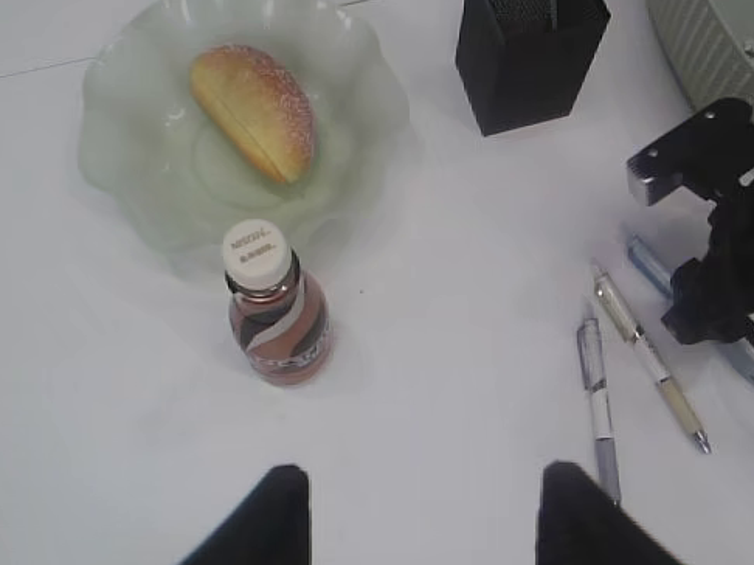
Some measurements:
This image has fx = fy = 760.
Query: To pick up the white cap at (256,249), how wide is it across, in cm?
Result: About 3.2 cm across.
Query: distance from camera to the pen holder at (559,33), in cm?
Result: Close to 48.3 cm.
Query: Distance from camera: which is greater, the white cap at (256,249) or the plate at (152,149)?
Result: That's the plate.
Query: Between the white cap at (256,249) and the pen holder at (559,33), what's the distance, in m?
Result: About 0.251 m.
